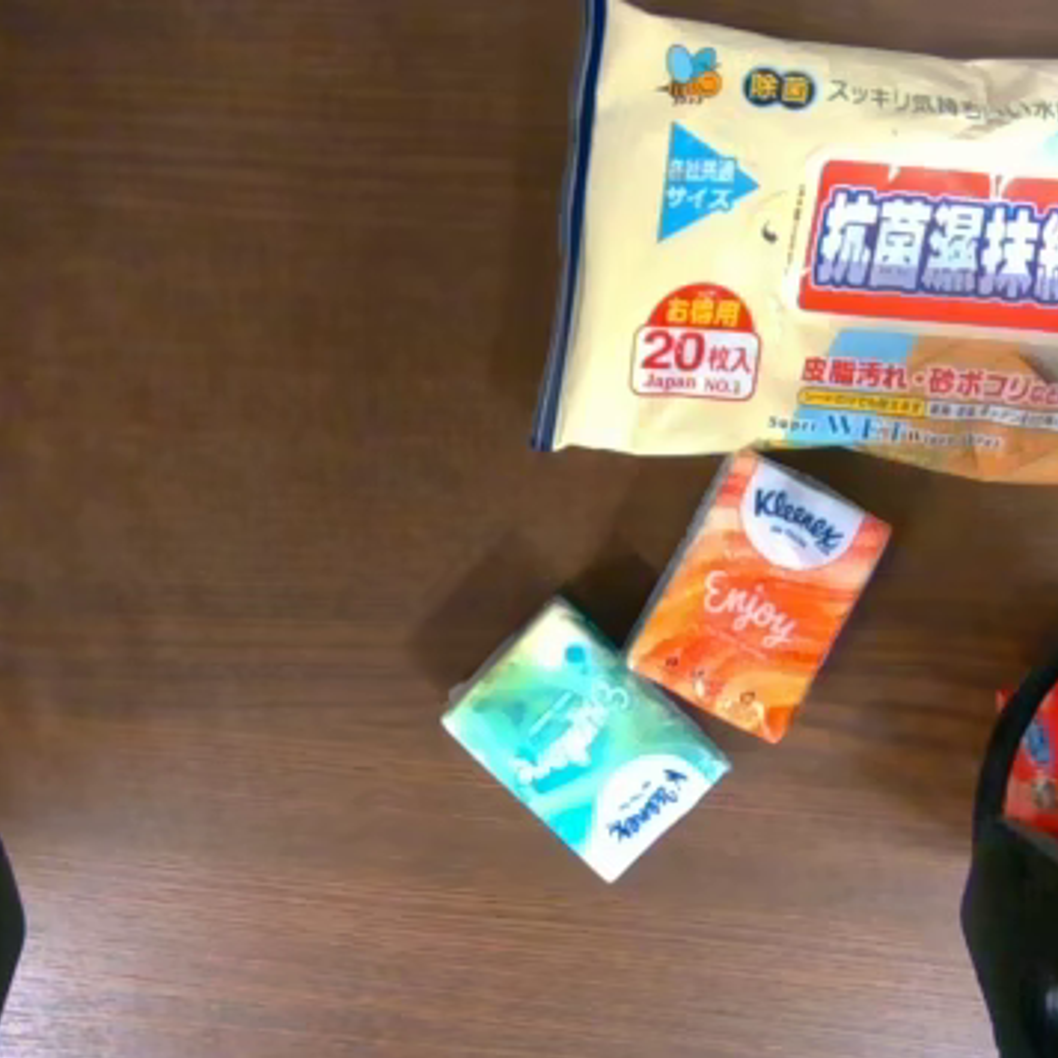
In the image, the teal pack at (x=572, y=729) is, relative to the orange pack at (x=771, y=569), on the left.
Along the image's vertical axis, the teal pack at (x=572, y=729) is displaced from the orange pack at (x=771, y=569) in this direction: down.
